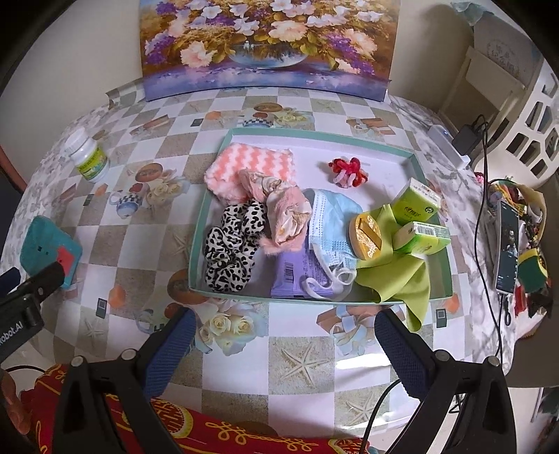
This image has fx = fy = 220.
### Range to the spot at (x=310, y=133) in inches? Just the number.
11.1

### Work out how far the spot at (x=229, y=245) is from the camera's viewpoint. Report lengths in inches. Just the number.
8.1

### closest to cam between the spot at (x=147, y=182) and the spot at (x=242, y=416)?
spot at (x=242, y=416)

### For the spot at (x=107, y=310) and the spot at (x=284, y=71), which is farther from the camera?
spot at (x=284, y=71)

### Q: distance between the spot at (x=107, y=310) and the spot at (x=284, y=71) in inches? Just the number.
21.3

### Is the spot at (x=269, y=213) more distant from the camera than 9.9 inches? True or false?
false

### Between the spot at (x=310, y=133) and the spot at (x=269, y=213), what's the distance in inches? Just the number.
6.7

